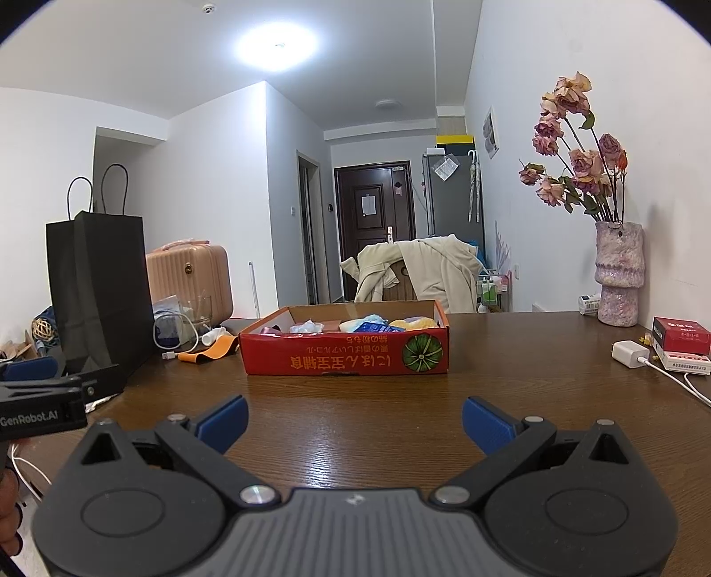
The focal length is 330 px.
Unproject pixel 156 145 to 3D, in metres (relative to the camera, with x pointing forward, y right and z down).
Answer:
(2.968, -2.373, -2.071)

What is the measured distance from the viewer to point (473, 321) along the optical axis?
74.3cm

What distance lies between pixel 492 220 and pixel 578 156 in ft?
7.221

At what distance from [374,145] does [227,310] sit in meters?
4.556

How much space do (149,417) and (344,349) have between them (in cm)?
30.2

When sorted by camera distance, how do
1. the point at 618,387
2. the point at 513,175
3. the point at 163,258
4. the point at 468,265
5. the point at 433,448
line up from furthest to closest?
1. the point at 513,175
2. the point at 468,265
3. the point at 163,258
4. the point at 618,387
5. the point at 433,448

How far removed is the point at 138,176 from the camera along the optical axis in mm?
3106

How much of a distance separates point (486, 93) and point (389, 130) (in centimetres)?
260.0

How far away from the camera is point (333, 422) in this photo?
366 mm

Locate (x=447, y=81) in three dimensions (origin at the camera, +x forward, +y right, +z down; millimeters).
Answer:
(2582, 901, -2401)

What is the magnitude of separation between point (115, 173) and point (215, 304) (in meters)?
4.113

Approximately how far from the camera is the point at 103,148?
287.6 cm

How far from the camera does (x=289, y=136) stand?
328.4 cm

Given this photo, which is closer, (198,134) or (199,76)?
(199,76)

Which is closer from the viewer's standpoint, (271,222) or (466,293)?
(466,293)

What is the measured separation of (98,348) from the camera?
461 millimetres

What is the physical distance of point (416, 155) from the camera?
4.461 meters

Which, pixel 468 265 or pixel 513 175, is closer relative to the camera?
pixel 468 265

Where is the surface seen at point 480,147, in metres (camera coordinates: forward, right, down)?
(2.590, 1.129, -1.590)

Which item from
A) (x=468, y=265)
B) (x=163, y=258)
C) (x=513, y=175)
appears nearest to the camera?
(x=163, y=258)

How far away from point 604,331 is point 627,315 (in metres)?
0.094

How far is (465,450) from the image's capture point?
29.1 centimetres

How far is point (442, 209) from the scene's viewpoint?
304.4 cm
